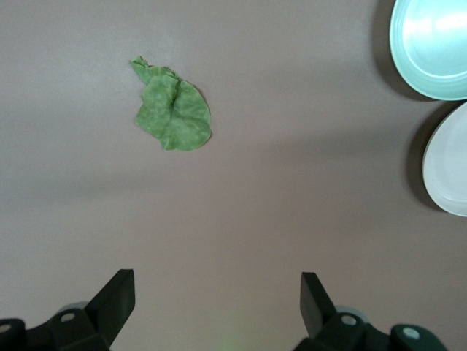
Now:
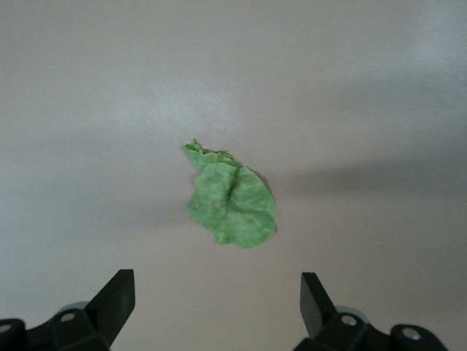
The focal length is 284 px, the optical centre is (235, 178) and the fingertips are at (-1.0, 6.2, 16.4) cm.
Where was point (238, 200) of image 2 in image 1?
[179, 109]
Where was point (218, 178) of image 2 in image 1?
[162, 89]
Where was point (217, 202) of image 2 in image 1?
[162, 109]
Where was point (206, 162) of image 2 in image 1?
[151, 76]
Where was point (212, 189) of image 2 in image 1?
[158, 98]
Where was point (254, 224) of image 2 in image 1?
[193, 128]
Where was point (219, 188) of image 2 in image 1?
[163, 97]
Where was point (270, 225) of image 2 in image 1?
[206, 130]
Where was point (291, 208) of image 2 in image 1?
[223, 116]
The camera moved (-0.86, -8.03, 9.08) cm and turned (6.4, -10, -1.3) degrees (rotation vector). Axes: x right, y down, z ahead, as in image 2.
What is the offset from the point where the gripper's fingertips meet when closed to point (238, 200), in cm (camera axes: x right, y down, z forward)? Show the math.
Match in image 1: (179, 109)
Lens distortion: small
With the camera's turn undone = (179, 109) rotated by (-6.4, 10, 1.3) degrees = (231, 142)
Shift in y = 142 - 200 = -58 px
Pixels from centre = 142 - 178 = -36 px
Depth = (focal length · move down - pixels from centre · move ahead) / shift = (284 · (-8.03) - (-36) · 9.08) / (-58) = (-2280.52 - (-326.88)) / (-58) = -1953.64 / (-58) = 33.7 cm
Right of the camera = (x - centre x) · depth / focal length = (238 - 235) · 33.7 / 284 = 0.4 cm
Down from the camera = (y - centre y) · depth / focal length = (200 - 178) · 33.7 / 284 = 2.6 cm
From the fingertips = (right, down, depth) - fingertips = (0.4, 2.6, 33.7) - (-1.0, 6.2, 16.4) = (1.4, -3.6, 17.3) cm
Between the fingers? no
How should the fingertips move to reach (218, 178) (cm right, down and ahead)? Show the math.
Match in image 1: (162, 89)
Lens distortion: small
With the camera's turn undone = (162, 89) rotated by (-6.4, 10, 1.3) degrees = (216, 124)
Shift in y = 124 - 178 = -54 px
Pixels from centre = 124 - 178 = -54 px
Depth = (focal length · move down - pixels from centre · move ahead) / shift = (284 · (-8.03) - (-54) · 9.08) / (-54) = (-2280.52 - (-490.32)) / (-54) = -1790.2 / (-54) = 33.2 cm
Right of the camera = (x - centre x) · depth / focal length = (218 - 235) · 33.2 / 284 = -2.0 cm
Down from the camera = (y - centre y) · depth / focal length = (178 - 178) · 33.2 / 284 = 0.0 cm
From the fingertips = (right, down, depth) - fingertips = (-2.0, 0.0, 33.2) - (-1.0, 6.2, 16.4) = (-1.0, -6.2, 16.8) cm
Between the fingers? no
